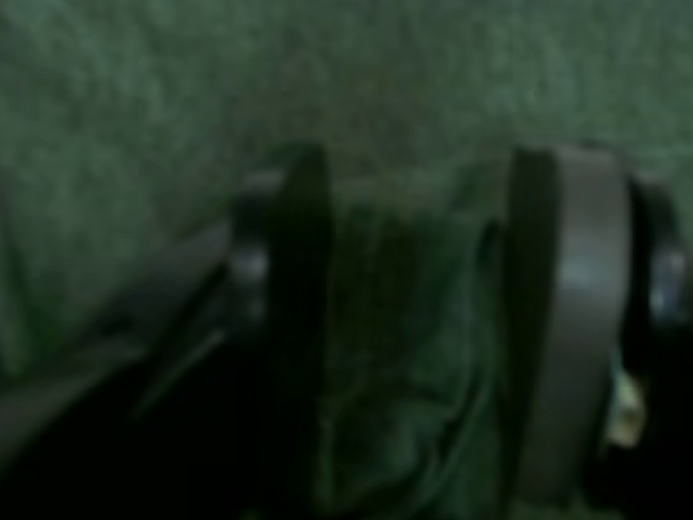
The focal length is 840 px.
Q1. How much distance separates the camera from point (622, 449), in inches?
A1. roughly 3.5in

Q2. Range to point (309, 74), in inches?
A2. roughly 5.4in

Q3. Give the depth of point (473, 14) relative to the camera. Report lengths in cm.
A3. roughly 14.7cm

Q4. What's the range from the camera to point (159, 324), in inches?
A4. roughly 3.5in

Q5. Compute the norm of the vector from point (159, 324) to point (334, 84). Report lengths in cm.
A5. roughly 6.4cm

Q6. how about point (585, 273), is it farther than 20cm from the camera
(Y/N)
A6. N

